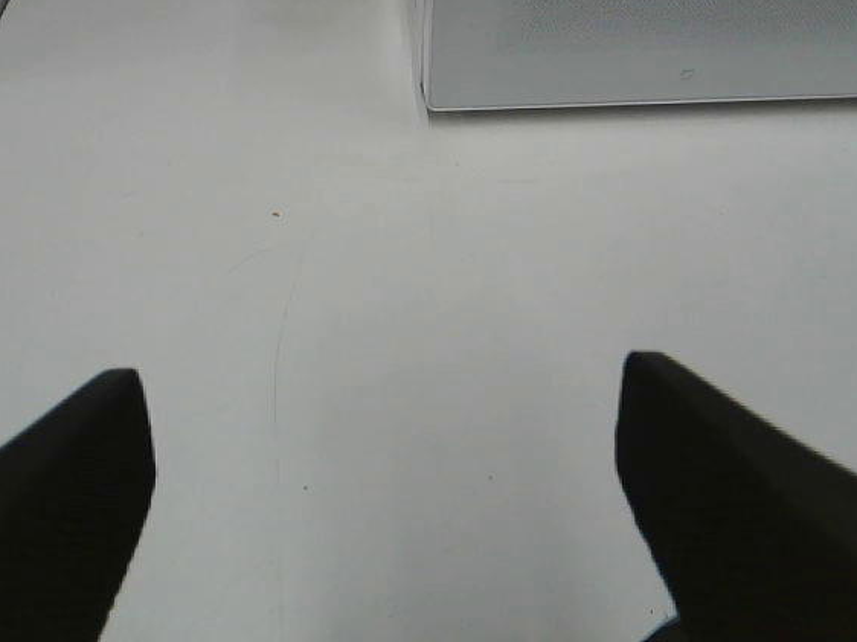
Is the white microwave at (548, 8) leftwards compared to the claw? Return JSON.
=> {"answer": false}
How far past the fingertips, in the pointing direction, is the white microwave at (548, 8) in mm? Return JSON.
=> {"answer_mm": 386}
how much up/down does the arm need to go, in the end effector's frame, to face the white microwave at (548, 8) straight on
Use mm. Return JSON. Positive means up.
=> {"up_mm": 42}
